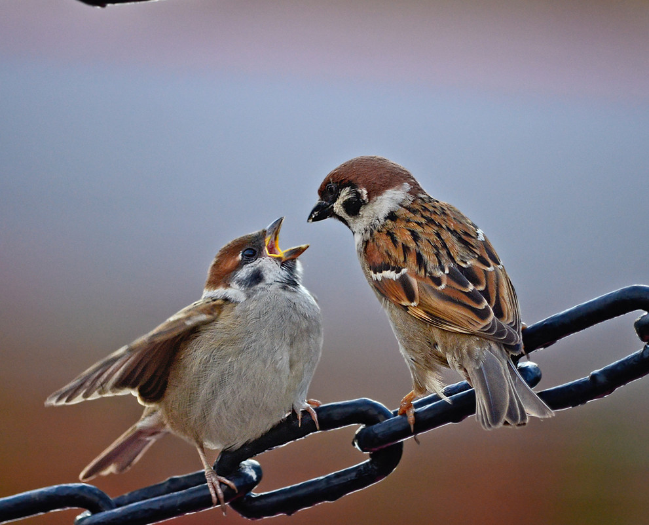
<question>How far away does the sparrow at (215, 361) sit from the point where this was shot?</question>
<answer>Approx. 46.5 cm</answer>
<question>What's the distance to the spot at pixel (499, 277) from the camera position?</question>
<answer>Approx. 46.8 cm</answer>
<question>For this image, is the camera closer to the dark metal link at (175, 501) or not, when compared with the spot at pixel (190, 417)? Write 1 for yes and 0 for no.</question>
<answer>1</answer>
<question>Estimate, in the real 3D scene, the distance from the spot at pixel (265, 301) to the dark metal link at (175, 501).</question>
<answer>Approx. 14.4 cm</answer>
